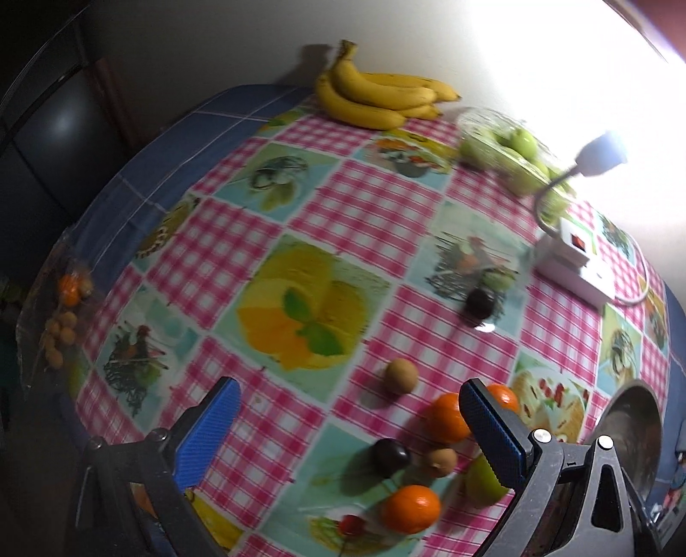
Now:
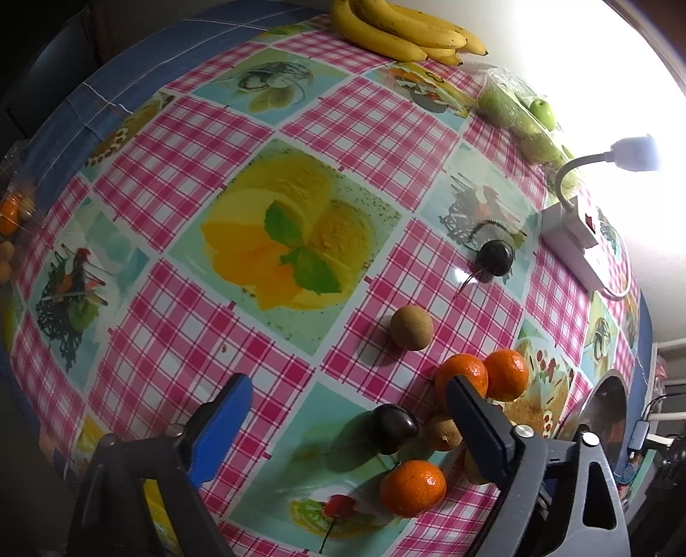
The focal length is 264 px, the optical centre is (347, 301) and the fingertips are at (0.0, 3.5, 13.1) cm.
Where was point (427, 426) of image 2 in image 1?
[424, 455]
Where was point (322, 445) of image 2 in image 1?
[335, 472]
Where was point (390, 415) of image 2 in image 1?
[384, 447]
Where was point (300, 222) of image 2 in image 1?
[309, 302]
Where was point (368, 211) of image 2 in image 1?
[362, 285]
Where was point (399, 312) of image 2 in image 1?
[390, 366]
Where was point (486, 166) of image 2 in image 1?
[470, 216]
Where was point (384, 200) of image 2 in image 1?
[375, 273]
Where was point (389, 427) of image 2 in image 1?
[383, 455]
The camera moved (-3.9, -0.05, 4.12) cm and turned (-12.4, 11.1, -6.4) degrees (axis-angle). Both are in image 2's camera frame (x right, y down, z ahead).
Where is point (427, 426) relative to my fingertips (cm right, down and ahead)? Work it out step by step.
In image 1: (424, 455)
Lens distortion: large, but it has little effect on this depth
With the camera's turn undone = (424, 455) rotated by (12.4, -11.1, 6.4) degrees = (354, 387)
Parallax in x = 354 - 427 = -73 px
Pixels from centre = 354 - 347 = 7 px
Depth = (focal length * move right - pixels from centre * move ahead) / parallax = (264 * (-3.9) - 7 * 4.12) / (-73) = (-1029.6 - 28.84) / (-73) = -1058.44 / (-73) = 14.5 cm
Right of the camera ~ 5.0 cm
Down from the camera ~ 7.7 cm
From the fingertips = (right, down, depth) - fingertips = (5.0, 7.7, 14.5) - (0.0, 3.5, 13.1) = (5.0, 4.2, 1.4) cm
Between the fingers? no
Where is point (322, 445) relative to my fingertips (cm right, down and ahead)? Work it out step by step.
In image 1: (335, 472)
Lens distortion: large, but it has little effect on this depth
With the camera's turn undone = (335, 472) rotated by (12.4, -11.1, 6.4) degrees = (272, 399)
Parallax in x = 272 - 322 = -50 px
Pixels from centre = 272 - 347 = -75 px
Depth = (focal length * move right - pixels from centre * move ahead) / parallax = (264 * (-3.9) - (-75) * 4.12) / (-50) = (-1029.6 - (-309)) / (-50) = -720.6 / (-50) = 14.4 cm
Right of the camera ~ -1.5 cm
Down from the camera ~ 8.8 cm
From the fingertips = (right, down, depth) - fingertips = (-1.5, 8.8, 14.4) - (0.0, 3.5, 13.1) = (-1.5, 5.3, 1.3) cm
Between the fingers? no
